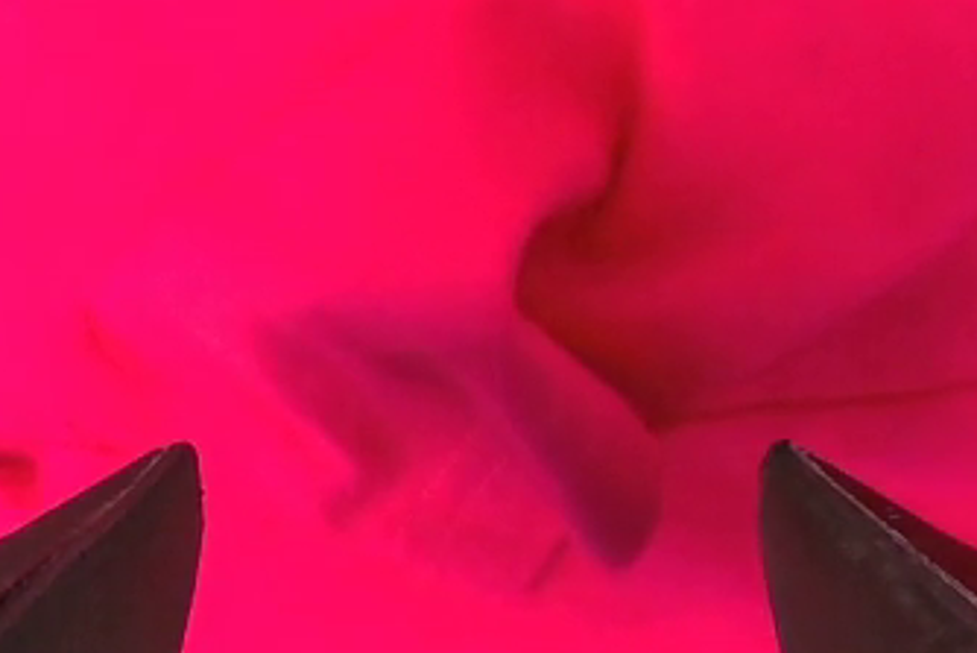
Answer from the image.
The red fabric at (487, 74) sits 0.058 m from the gripper's fingertips.
